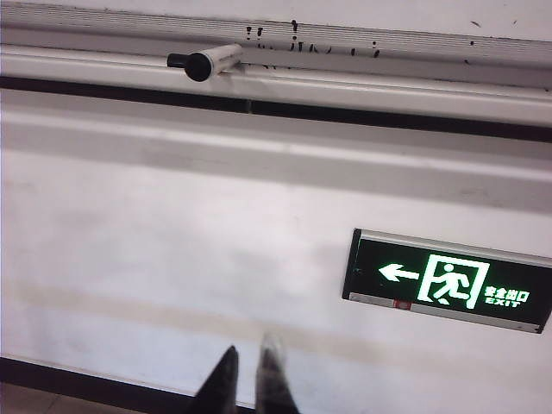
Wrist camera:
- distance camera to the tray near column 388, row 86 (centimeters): 27.0
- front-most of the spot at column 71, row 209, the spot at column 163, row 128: spot at column 163, row 128
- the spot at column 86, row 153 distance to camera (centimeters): 41.2
